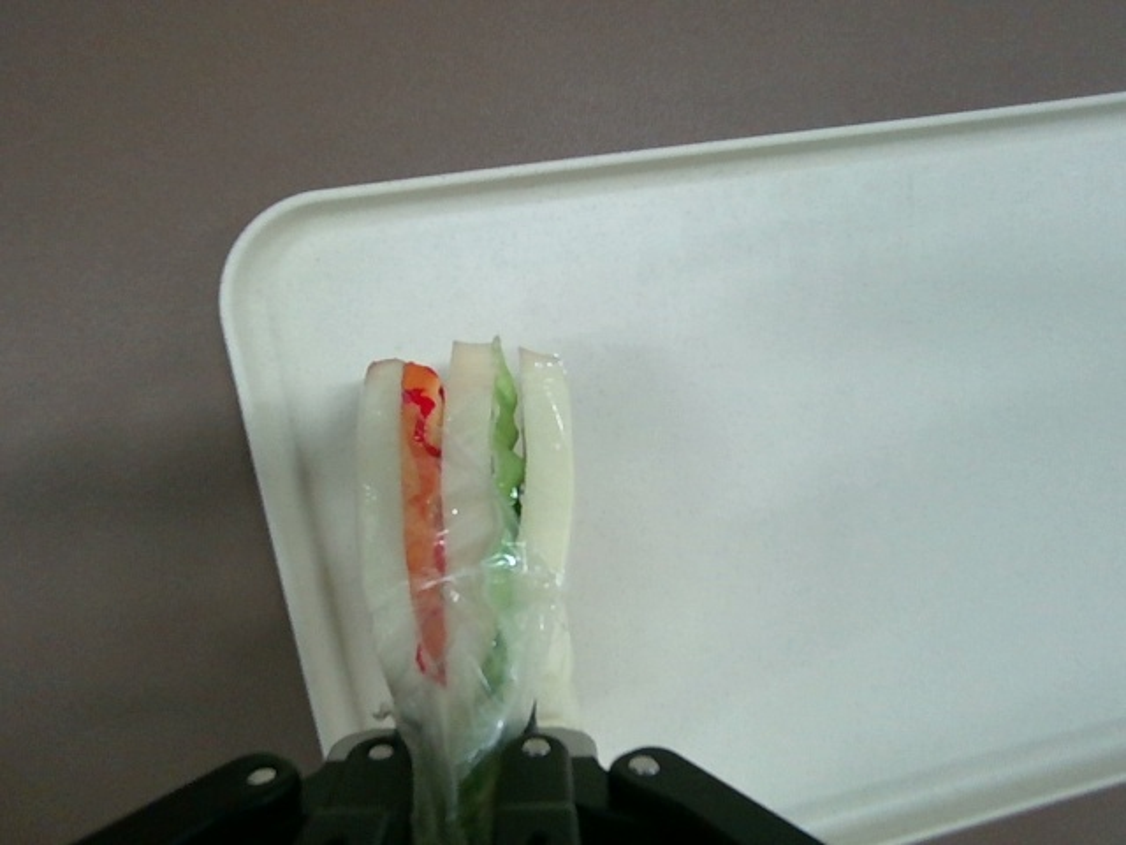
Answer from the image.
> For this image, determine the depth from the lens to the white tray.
About 0.256 m.
